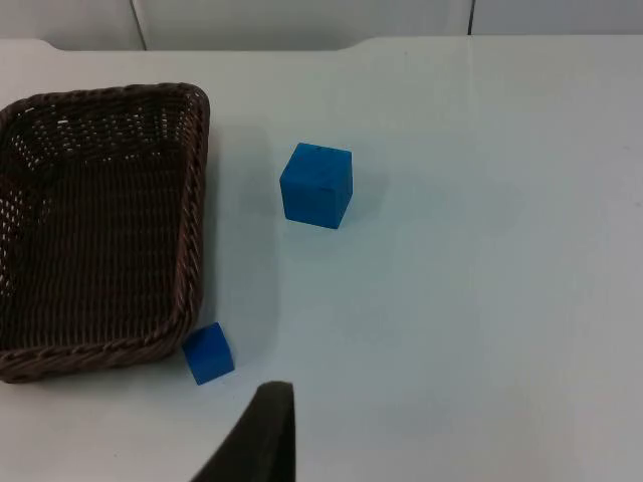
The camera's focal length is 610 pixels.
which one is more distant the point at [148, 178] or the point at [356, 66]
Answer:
the point at [356, 66]
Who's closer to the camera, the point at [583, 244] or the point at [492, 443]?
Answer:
the point at [492, 443]
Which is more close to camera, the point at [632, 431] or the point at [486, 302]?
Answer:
the point at [632, 431]
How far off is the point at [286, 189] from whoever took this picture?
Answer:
51 cm
